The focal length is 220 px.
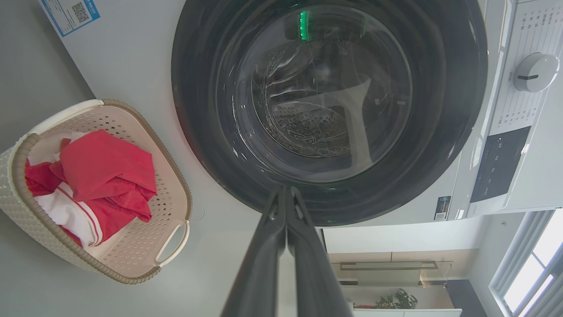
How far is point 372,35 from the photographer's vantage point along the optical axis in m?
0.294

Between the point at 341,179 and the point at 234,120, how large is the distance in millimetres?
228

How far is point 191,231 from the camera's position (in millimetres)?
515

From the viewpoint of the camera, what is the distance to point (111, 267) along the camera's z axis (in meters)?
0.381

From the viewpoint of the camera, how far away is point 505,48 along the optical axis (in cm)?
26.0

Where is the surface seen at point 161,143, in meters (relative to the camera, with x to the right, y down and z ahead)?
(-0.221, -0.051, 0.392)

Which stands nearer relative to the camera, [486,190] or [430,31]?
[430,31]

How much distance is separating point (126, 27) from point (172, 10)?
0.254ft

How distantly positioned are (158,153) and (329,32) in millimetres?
361

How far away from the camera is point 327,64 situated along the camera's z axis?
0.348 metres

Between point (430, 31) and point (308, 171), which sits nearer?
point (430, 31)

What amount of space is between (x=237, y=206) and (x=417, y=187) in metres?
0.339

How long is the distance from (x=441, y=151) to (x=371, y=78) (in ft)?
0.497

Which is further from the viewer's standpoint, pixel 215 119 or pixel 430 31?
pixel 215 119

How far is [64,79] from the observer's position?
13.69 inches

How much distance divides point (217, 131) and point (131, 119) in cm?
14.7

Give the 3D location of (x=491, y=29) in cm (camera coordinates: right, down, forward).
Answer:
(26.4, -17.9, 25.2)

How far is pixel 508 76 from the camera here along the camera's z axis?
278 millimetres

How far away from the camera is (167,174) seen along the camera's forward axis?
0.426 meters

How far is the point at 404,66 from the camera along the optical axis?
29.9 cm

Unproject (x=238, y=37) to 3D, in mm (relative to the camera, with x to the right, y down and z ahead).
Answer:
(-63, -194, 306)
